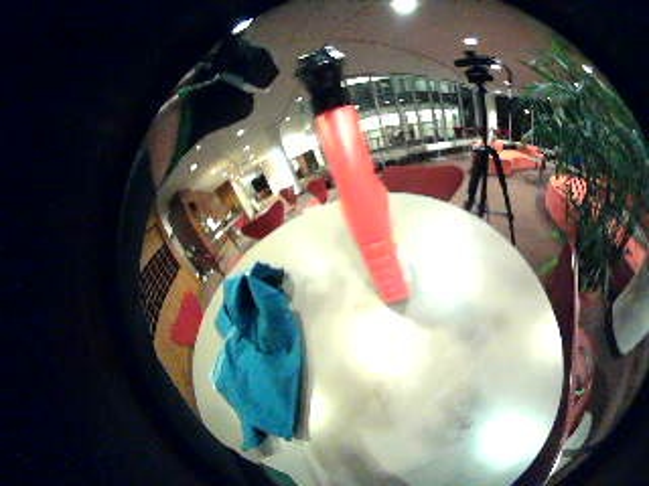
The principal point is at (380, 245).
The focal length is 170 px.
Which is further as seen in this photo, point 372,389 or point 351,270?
point 351,270

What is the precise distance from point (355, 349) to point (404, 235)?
0.777 feet

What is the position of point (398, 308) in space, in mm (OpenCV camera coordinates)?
(25, 88, 218)

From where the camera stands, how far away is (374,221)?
0.153 meters

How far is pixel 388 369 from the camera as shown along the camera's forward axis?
6.05 inches

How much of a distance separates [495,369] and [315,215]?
0.667 metres

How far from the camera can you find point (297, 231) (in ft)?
1.764

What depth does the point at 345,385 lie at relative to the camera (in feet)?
0.473

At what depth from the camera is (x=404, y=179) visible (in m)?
0.811

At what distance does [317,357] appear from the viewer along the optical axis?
180mm

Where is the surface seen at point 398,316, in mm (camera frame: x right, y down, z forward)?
(24, 96, 207)

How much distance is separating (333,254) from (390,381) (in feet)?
0.932

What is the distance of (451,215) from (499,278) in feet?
0.625

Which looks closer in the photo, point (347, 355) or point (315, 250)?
point (347, 355)

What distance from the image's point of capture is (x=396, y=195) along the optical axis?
1.707 feet

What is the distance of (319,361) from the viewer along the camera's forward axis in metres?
0.174

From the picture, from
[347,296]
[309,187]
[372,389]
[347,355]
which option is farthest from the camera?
[309,187]

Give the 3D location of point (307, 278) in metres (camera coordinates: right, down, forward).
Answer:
(-0.153, 0.070, 0.321)

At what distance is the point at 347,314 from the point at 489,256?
24.7cm

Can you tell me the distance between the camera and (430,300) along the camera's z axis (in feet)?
0.700

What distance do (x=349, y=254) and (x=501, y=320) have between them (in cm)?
30.1

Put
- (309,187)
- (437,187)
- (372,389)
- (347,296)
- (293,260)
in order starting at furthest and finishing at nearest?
(309,187) → (437,187) → (293,260) → (347,296) → (372,389)

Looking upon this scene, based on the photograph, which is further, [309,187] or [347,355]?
[309,187]
